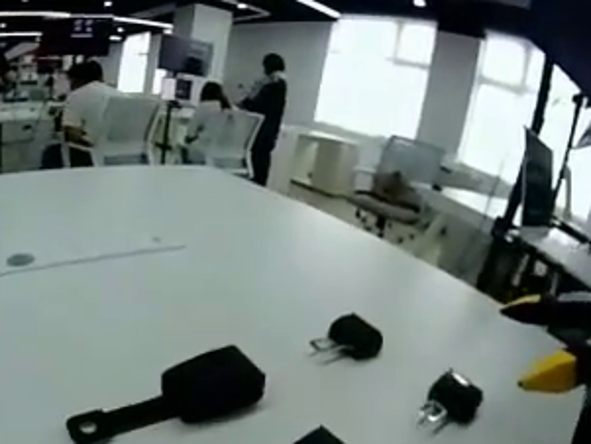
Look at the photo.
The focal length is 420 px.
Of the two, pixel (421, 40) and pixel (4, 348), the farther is pixel (421, 40).
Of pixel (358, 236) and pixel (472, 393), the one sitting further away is pixel (358, 236).
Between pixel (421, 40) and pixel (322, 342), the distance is 523.6 centimeters.
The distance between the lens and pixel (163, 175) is 103.6 centimeters.
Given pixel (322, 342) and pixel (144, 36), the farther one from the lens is pixel (144, 36).
